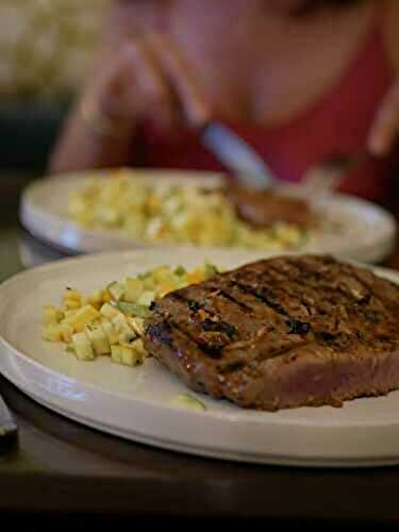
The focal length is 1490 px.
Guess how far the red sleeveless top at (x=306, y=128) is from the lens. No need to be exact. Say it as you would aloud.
one hundred forty-three centimetres
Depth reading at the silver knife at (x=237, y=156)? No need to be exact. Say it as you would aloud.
one hundred thirty-four centimetres
